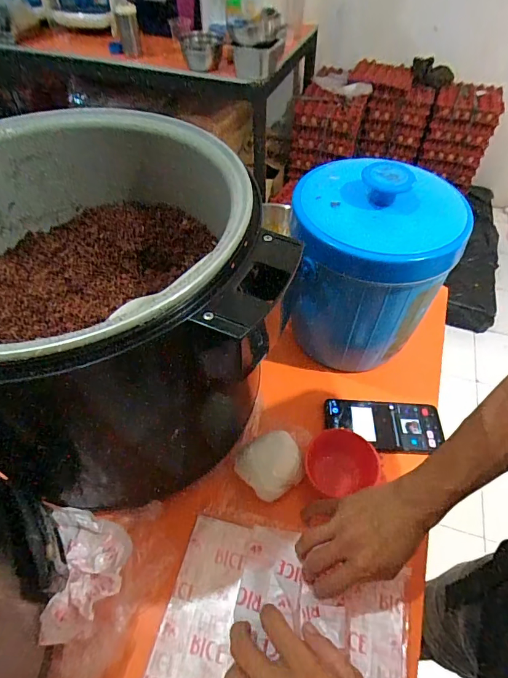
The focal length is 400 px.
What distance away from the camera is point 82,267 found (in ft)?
1.848

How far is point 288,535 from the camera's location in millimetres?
471

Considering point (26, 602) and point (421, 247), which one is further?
point (421, 247)

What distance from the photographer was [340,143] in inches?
78.51

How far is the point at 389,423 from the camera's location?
0.577m

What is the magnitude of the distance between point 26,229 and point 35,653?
47.9cm

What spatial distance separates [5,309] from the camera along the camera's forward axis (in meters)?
0.483

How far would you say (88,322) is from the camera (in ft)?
1.698

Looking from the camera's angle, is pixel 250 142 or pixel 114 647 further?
pixel 250 142

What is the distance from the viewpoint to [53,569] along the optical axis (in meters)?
0.393

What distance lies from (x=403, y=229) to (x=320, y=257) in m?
0.103

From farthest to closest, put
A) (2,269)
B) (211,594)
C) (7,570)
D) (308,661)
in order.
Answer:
(2,269) > (211,594) > (7,570) > (308,661)

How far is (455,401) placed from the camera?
164.1cm

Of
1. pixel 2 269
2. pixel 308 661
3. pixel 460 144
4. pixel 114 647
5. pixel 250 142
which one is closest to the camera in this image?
pixel 308 661

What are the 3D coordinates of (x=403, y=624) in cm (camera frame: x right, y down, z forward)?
(15.8, 30.1, 42.6)

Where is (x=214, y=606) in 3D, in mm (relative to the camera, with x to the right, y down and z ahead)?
(-43, 292, 442)

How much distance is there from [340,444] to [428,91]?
2.161 metres

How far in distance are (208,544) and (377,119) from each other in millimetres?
2222

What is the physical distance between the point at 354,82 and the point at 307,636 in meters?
2.416

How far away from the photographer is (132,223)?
1.815ft

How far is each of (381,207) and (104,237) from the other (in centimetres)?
36.9

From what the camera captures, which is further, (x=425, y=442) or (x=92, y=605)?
(x=425, y=442)

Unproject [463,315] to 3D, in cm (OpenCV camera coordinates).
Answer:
(96.8, -10.9, 186.6)
